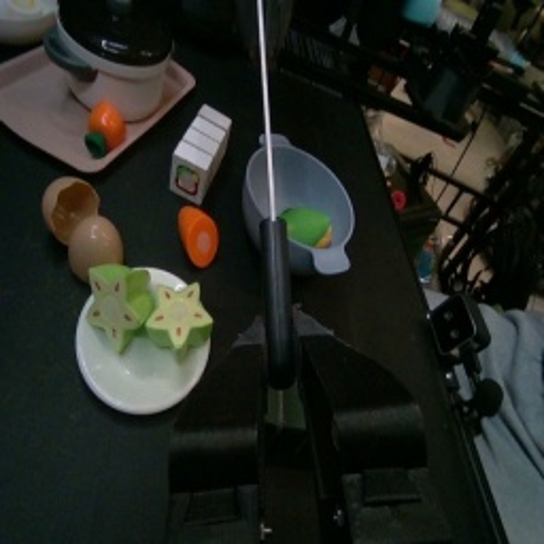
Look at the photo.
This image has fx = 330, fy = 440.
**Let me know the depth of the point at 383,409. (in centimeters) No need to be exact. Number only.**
7

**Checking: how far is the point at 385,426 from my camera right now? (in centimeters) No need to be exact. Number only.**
7

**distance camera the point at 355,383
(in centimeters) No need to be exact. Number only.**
8

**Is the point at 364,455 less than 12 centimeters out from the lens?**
Yes

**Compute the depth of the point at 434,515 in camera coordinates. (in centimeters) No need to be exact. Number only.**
6

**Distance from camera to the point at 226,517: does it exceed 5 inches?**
No

